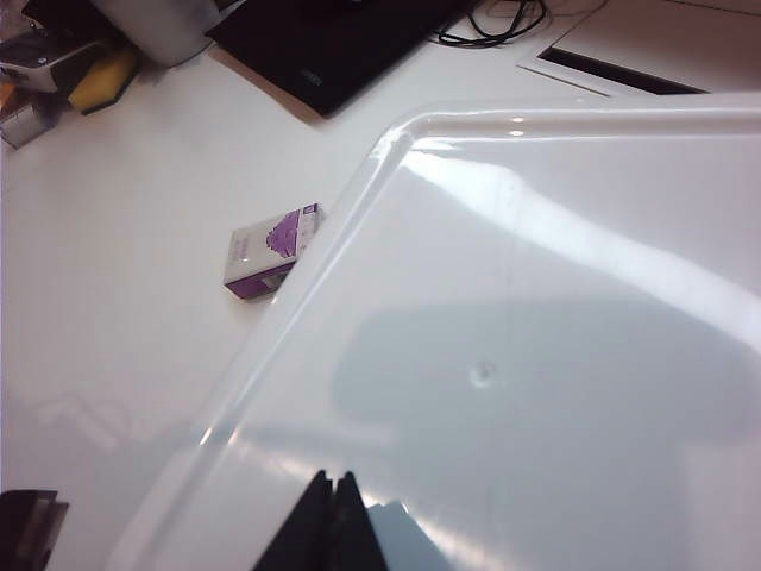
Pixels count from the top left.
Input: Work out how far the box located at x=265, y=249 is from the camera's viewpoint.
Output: Roughly 38.8 centimetres.
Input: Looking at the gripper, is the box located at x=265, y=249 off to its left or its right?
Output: Left.
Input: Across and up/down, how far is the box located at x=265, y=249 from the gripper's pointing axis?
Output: 8.4 centimetres left, 10.0 centimetres down.
